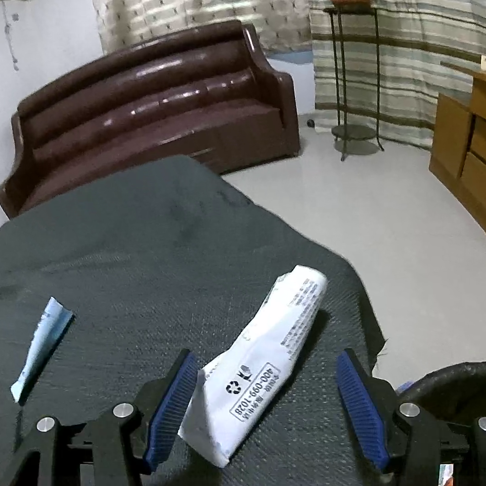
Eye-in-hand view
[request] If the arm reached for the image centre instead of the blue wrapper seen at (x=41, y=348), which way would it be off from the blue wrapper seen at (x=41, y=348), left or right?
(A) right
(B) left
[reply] A
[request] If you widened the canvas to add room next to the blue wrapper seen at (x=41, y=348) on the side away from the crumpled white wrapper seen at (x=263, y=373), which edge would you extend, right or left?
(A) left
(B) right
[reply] A
